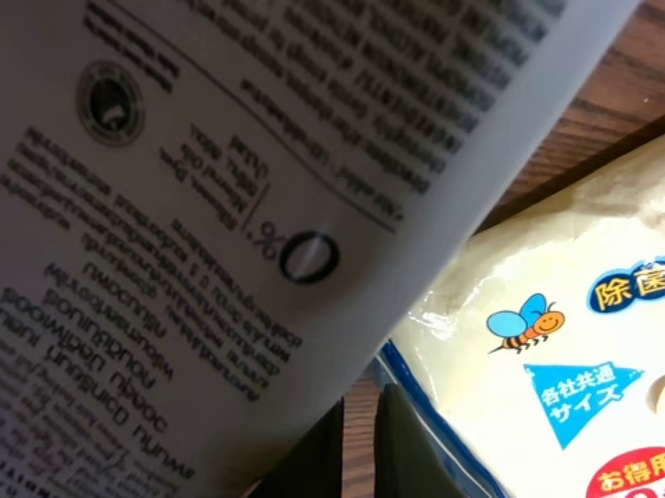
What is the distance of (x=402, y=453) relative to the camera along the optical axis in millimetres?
65

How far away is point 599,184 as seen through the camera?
0.100m

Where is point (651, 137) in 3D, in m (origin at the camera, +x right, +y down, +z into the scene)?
(0.076, -0.027, 0.103)

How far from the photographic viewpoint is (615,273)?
0.110 metres

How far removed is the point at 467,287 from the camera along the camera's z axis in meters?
0.095

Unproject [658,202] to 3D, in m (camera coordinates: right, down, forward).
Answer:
(0.075, -0.011, 0.099)

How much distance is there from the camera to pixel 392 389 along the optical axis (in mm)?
89

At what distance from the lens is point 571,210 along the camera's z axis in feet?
0.326

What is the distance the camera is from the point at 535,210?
9.9cm

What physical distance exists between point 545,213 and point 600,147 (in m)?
0.021

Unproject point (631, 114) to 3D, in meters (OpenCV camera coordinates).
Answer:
(0.067, -0.030, 0.097)

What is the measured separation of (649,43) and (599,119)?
0.055 feet

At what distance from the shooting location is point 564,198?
0.099 metres

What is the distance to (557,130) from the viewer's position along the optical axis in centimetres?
9.5

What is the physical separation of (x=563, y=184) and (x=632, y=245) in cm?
2.3
